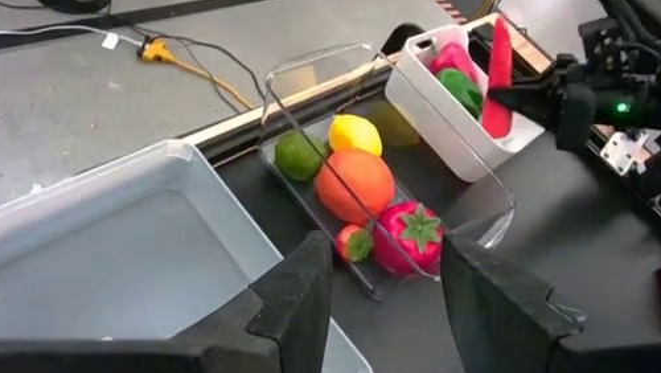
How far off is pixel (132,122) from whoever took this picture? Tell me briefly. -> Depth: 55.7 inches.
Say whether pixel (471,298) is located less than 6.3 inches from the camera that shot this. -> Yes
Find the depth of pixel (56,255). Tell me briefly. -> It's about 13.3 inches away.
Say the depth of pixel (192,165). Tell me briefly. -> 14.5 inches or so.
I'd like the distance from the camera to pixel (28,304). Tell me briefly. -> Pixel (28,304) sits about 12.4 inches away.
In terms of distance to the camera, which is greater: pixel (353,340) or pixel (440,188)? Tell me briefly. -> Pixel (440,188) is further away.
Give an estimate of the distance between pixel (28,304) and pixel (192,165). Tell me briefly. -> Best guess: 6.0 inches.
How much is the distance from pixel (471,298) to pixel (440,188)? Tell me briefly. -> roughly 18.0 inches
